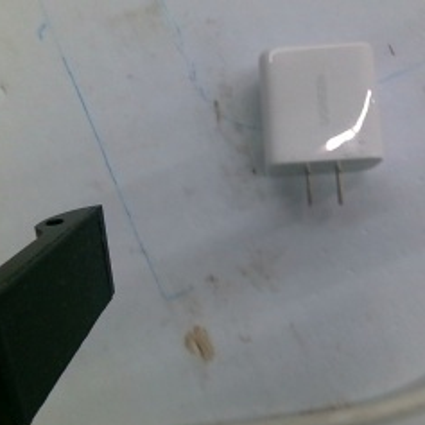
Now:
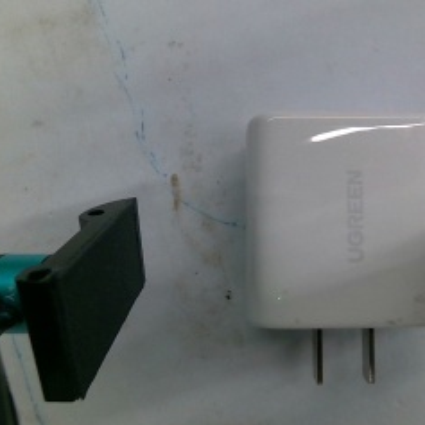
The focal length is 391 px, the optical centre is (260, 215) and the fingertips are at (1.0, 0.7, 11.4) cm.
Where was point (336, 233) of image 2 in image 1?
[312, 109]
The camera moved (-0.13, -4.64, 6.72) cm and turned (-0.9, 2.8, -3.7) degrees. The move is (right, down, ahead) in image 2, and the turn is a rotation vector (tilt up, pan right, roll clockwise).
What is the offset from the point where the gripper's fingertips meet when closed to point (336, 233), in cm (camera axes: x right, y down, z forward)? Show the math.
In image 1: (312, 109)
Lens distortion: small
Corrected for the turn = (312, 109) rotated by (0.9, -2.8, 3.7) degrees = (300, 106)
Disparity in y = 106 - 233 = -127 px
Pixels from centre = 106 - 215 = -109 px
Depth = (focal length * move down - pixels from centre * move ahead) / disparity = (391 * (-4.64) - (-109) * 6.72) / (-127) = (-1814.24 - (-732.48)) / (-127) = -1081.76 / (-127) = 8.5 cm
Right of the camera = (x - centre x) * depth / focal length = (336 - 260) * 8.5 / 391 = 1.7 cm
Down from the camera = (y - centre y) * depth / focal length = (233 - 215) * 8.5 / 391 = 0.4 cm
Offset = (right, down, depth) - fingertips = (1.7, 0.4, 8.5) - (1.0, 0.7, 11.4) = (0.7, -0.3, -2.9) cm
Between the fingers? maybe
